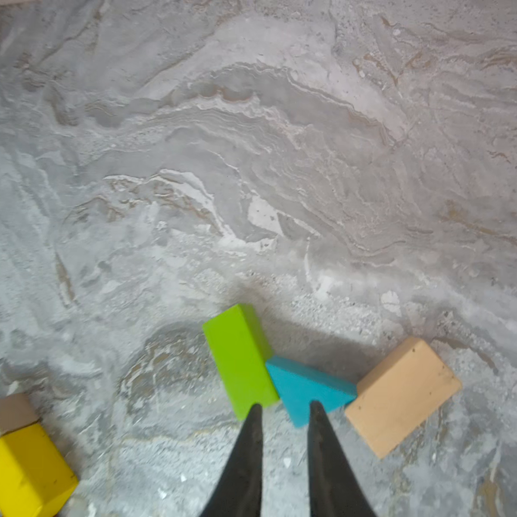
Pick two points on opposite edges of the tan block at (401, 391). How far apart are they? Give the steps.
Actual size ~ 6.0 cm
Endpoints: (357, 431), (439, 358)
Apparent size = sqrt((439 - 357)**2 + (431 - 358)**2) = 110 px
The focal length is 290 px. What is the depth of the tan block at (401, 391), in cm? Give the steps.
Distance = focal length * actual size / apparent size = 290 * 6.0 / 110 = 15.8 cm
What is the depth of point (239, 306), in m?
0.187
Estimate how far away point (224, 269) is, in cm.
22.5
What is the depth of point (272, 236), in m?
0.222
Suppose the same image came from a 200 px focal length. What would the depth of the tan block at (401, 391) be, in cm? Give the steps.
Distance = focal length * actual size / apparent size = 200 * 6.0 / 110 = 10.9 cm
